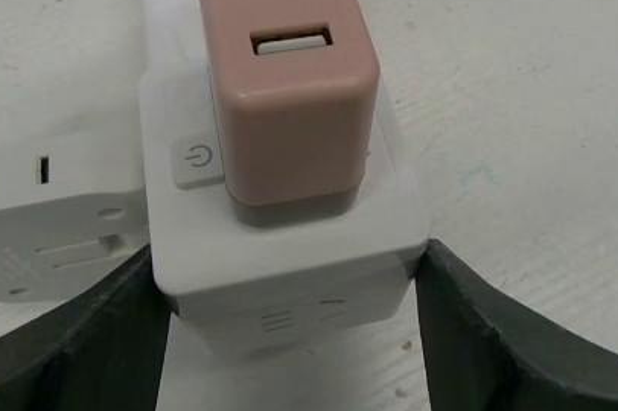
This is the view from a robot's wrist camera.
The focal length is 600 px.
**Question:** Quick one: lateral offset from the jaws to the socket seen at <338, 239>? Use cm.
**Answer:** Right by 0.9cm.

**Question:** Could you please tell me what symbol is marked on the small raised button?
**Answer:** A grey power symbol

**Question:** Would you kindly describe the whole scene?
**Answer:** Two black gripper fingers are on either side of a white plug adapter with a power button, and a pink block-shaped charger with a USB port sits on its face. Another white electrical device with slots is partly visible on the left. The surface beneath is pale and slightly scuffed, with a few small marks.

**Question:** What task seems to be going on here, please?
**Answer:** Gripping or handling a white plug adapter

